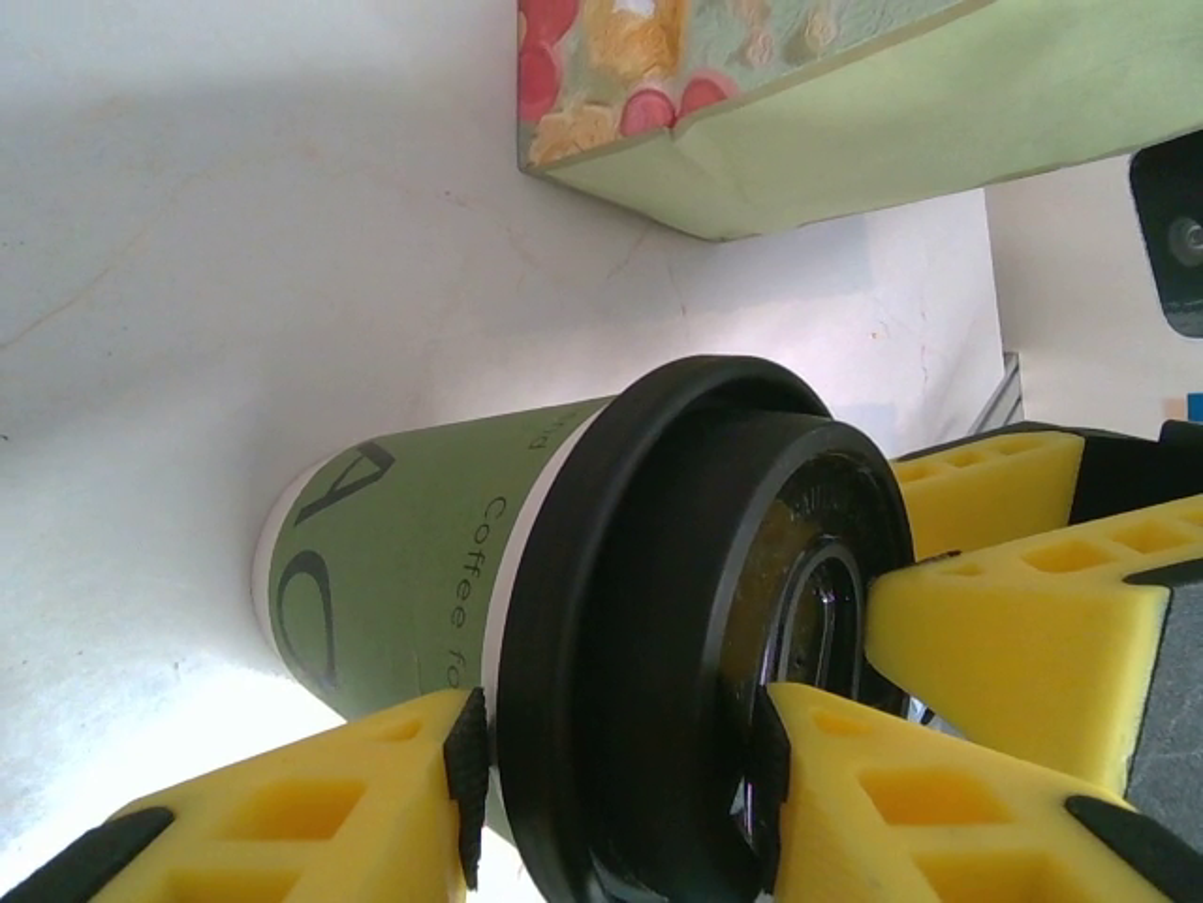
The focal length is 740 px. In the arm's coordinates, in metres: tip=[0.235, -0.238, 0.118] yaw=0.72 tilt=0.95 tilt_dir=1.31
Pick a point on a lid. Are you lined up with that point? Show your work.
Lid: pixel (617, 791)
Going straight down, the gripper lands at: (614, 725)
Gap right in the picture: about -0.009 m
Gap up in the picture: about -0.004 m
Picture right, in the arm's axes = (cos(yaw), sin(yaw)) = (cos(0.72), sin(0.72)) = (0.752, 0.659)
Picture up, in the arm's axes = (-sin(yaw), cos(yaw)) = (-0.659, 0.752)
Move = gap right * picture right + gap up * picture up = -0.009 * (0.752, 0.659) + (-0.004) * (-0.659, 0.752) = (-0.004, -0.009) m
Goal = tip + move = (0.235, -0.238) + (-0.004, -0.009) = (0.231, -0.247) m
Distance to move = sqrt((-0.004)^2 + (-0.009)^2) = 0.010 m
Lined up (within 0.02 m)? 0.010 < 0.02, so yes
